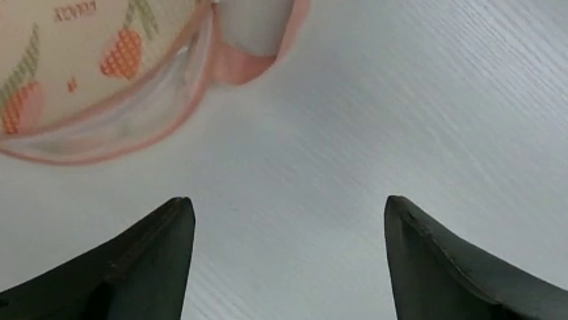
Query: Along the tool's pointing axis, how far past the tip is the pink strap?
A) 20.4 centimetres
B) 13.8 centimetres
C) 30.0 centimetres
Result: B
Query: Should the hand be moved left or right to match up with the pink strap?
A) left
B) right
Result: A
